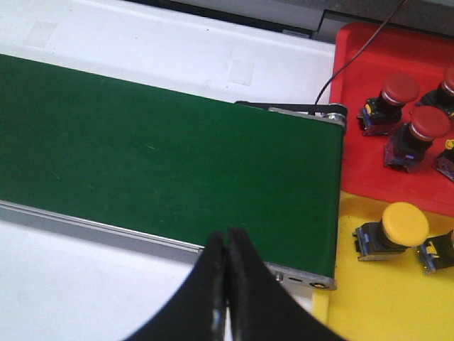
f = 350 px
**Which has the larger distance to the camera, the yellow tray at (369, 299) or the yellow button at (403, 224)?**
the yellow tray

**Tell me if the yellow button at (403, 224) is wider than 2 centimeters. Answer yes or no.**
yes

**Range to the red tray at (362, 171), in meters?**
0.399 meters

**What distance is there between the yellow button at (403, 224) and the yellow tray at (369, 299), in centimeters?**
9.2 centimeters

